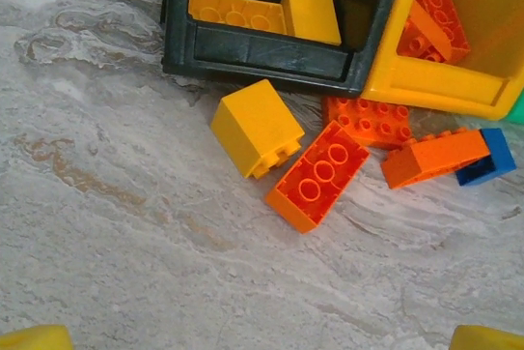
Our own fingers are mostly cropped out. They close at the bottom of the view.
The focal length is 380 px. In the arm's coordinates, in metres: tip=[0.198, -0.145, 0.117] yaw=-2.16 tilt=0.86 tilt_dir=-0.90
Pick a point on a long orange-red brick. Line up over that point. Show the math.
Long orange-red brick: pixel (433, 156)
Going straight down, the gripper lands at: (189, 347)
Offset right in the picture ≈ 0.139 m
Offset up in the picture ≈ 0.111 m
Picture right, in the arm's axes = (cos(yaw), sin(yaw)) = (cos(-2.16), sin(-2.16)) = (-0.556, -0.831)
Picture up, in the arm's axes = (-sin(yaw), cos(yaw)) = (0.831, -0.556)
Move = offset right × picture right + offset up × picture up = 0.139 × (-0.556, -0.831) + 0.111 × (0.831, -0.556) = (0.015, -0.177) m
Goal = tip + move = (0.198, -0.145) + (0.015, -0.177) = (0.213, -0.322) m
Distance to move = √(0.015² + (-0.177)²) = 0.178 m
Lined up already (within 0.02 m)? 0.178 ≥ 0.02, so no
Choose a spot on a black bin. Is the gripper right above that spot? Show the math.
Black bin: pixel (260, 61)
Going straight down, the gripper lands at: (189, 347)
Offset right in the picture ≈ 0.024 m
Offset up in the picture ≈ 0.150 m
Picture right, in the arm's axes = (cos(yaw), sin(yaw)) = (cos(-2.16), sin(-2.16)) = (-0.556, -0.831)
Picture up, in the arm's axes = (-sin(yaw), cos(yaw)) = (0.831, -0.556)
Move = offset right × picture right + offset up × picture up = 0.024 × (-0.556, -0.831) + 0.150 × (0.831, -0.556) = (0.111, -0.103) m
Goal = tip + move = (0.198, -0.145) + (0.111, -0.103) = (0.309, -0.248) m
Distance to move = √(0.111² + (-0.103)²) = 0.151 m
Lined up (within 0.02 m)? 0.151 ≥ 0.02, so no
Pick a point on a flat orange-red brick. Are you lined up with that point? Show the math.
Flat orange-red brick: pixel (319, 175)
Going straight down, the gripper lands at: (189, 347)
Offset right in the picture ≈ 0.067 m
Offset up in the picture ≈ 0.094 m
Picture right, in the arm's axes = (cos(yaw), sin(yaw)) = (cos(-2.16), sin(-2.16)) = (-0.556, -0.831)
Picture up, in the arm's axes = (-sin(yaw), cos(yaw)) = (0.831, -0.556)
Move = offset right × picture right + offset up × picture up = 0.067 × (-0.556, -0.831) + 0.094 × (0.831, -0.556) = (0.041, -0.108) m
Goal = tip + move = (0.198, -0.145) + (0.041, -0.108) = (0.239, -0.253) m
Distance to move = √(0.041² + (-0.108)²) = 0.116 m
Lined up (within 0.02 m)? 0.116 ≥ 0.02, so no
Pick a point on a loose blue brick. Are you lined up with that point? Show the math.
Loose blue brick: pixel (500, 154)
Going straight down, the gripper lands at: (189, 347)
Offset right in the picture ≈ 0.198 m
Offset up in the picture ≈ 0.121 m
Picture right, in the arm's axes = (cos(yaw), sin(yaw)) = (cos(-2.16), sin(-2.16)) = (-0.556, -0.831)
Picture up, in the arm's axes = (-sin(yaw), cos(yaw)) = (0.831, -0.556)
Move = offset right × picture right + offset up × picture up = 0.198 × (-0.556, -0.831) + 0.121 × (0.831, -0.556) = (-0.010, -0.232) m
Goal = tip + move = (0.198, -0.145) + (-0.010, -0.232) = (0.188, -0.377) m
Distance to move = √((-0.010)² + (-0.232)²) = 0.232 m
Lined up (within 0.02 m)? 0.232 ≥ 0.02, so no
